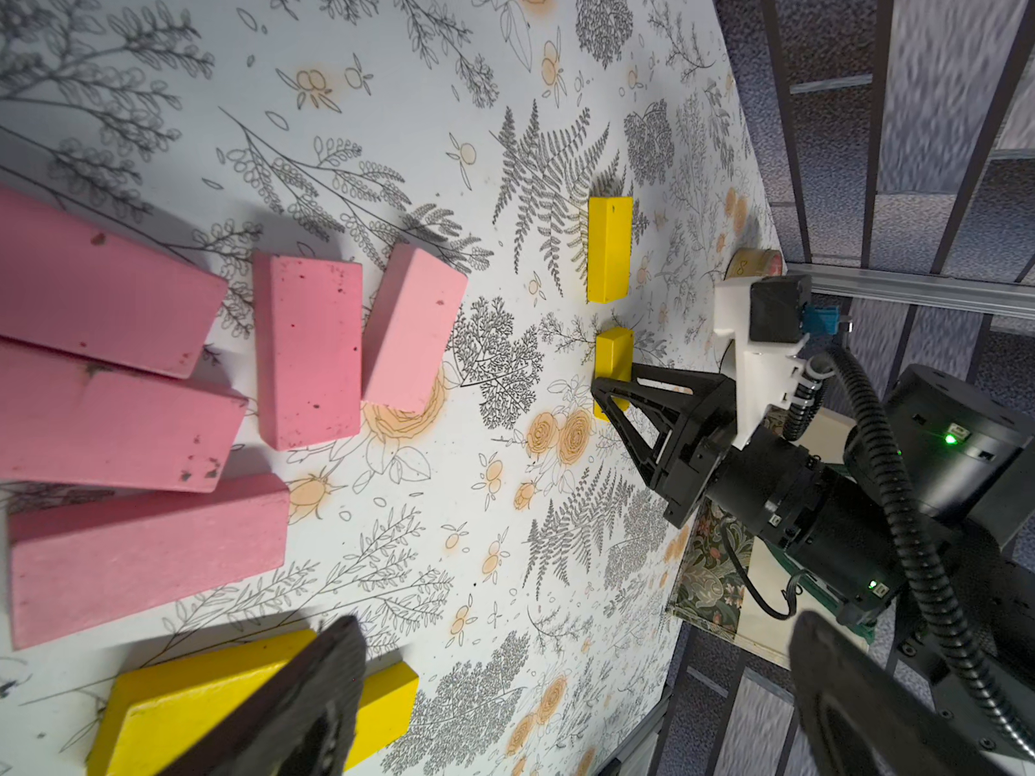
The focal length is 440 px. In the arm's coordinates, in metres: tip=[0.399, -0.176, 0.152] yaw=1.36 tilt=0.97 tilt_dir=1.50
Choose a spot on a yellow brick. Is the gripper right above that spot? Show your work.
Yellow brick: at (171, 701)
Going straight down, the gripper lands at: (290, 458)
Gap right in the image ≈ -0.052 m
Gap up in the image ≈ -0.054 m
Image right, in the arm's axes = (cos(yaw), sin(yaw)) = (cos(1.36), sin(1.36)) = (0.209, 0.978)
Image up, in the arm's axes = (-sin(yaw), cos(yaw)) = (-0.978, 0.209)
Move = gap right × image right + gap up × image up = -0.052 × (0.209, 0.978) + (-0.054) × (-0.978, 0.209) = (0.042, -0.062) m
Goal = tip + move = (0.399, -0.176) + (0.042, -0.062) = (0.441, -0.238) m
Length of the move = √(0.042² + (-0.062)²) = 0.075 m
Lined up (within 0.02 m)? 0.075 ≥ 0.02, so no
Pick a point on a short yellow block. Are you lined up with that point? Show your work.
Short yellow block: at (610, 211)
Going straight down, the gripper lands at: (290, 458)
Gap right in the image ≈ 0.187 m
Gap up in the image ≈ 0.080 m
Image right, in the arm's axes = (cos(yaw), sin(yaw)) = (cos(1.36), sin(1.36)) = (0.209, 0.978)
Image up, in the arm's axes = (-sin(yaw), cos(yaw)) = (-0.978, 0.209)
Move = gap right × image right + gap up × image up = 0.187 × (0.209, 0.978) + 0.080 × (-0.978, 0.209) = (-0.039, 0.200) m
Goal = tip + move = (0.399, -0.176) + (-0.039, 0.200) = (0.360, 0.024) m
Length of the move = √((-0.039)² + 0.200²) = 0.204 m
Lined up (within 0.02 m)? 0.204 ≥ 0.02, so no
